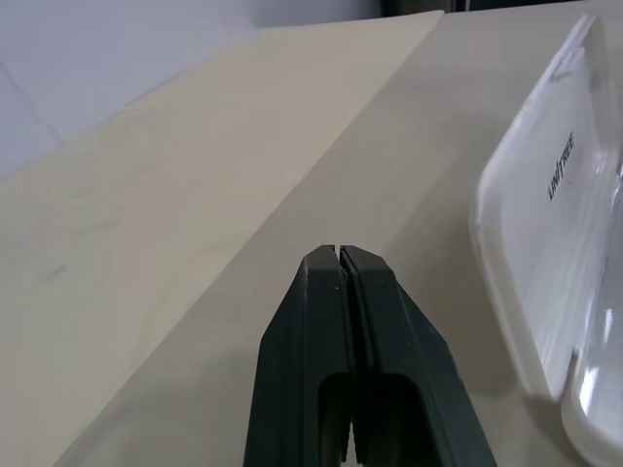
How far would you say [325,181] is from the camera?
296 millimetres

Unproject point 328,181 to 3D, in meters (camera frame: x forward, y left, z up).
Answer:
(0.296, -0.014, 0.043)

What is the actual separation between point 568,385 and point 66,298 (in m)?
0.284

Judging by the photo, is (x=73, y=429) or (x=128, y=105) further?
(x=128, y=105)

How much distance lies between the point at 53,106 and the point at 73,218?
0.233 metres

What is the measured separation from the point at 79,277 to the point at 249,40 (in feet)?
2.418

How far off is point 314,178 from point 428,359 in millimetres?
251

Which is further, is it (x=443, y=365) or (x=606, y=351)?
(x=606, y=351)

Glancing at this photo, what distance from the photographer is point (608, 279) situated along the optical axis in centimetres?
17.1

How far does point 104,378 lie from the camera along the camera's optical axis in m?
0.196

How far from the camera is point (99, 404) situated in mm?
185

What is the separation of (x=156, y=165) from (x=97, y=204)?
0.069m

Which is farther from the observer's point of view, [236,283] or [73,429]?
[236,283]

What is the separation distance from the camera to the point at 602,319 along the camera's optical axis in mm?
156

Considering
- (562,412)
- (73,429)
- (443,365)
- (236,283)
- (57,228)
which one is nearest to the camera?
(443,365)

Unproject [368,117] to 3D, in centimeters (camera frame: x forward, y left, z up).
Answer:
(36.8, -5.6, 11.5)

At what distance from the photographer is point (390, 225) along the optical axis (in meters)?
0.240

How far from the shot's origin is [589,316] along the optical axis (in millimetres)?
157

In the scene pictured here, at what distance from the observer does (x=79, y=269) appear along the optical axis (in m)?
0.277

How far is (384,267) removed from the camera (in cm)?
7.8

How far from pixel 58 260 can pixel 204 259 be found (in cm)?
12.8

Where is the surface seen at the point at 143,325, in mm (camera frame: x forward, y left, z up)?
(222, 97, -52)

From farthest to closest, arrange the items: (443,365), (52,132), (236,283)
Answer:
1. (52,132)
2. (236,283)
3. (443,365)
